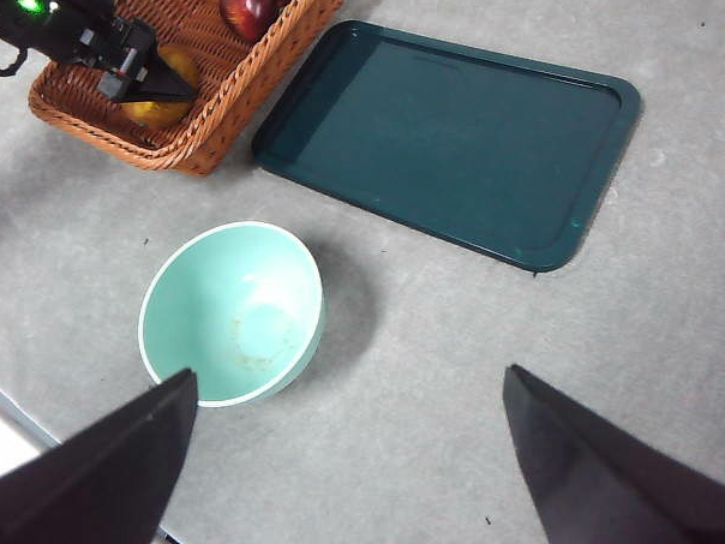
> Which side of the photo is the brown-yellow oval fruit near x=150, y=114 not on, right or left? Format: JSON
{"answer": "right"}
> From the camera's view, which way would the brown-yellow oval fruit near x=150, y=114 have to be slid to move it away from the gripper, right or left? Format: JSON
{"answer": "left"}
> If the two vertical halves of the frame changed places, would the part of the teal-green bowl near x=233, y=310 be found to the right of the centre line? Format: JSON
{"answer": "yes"}
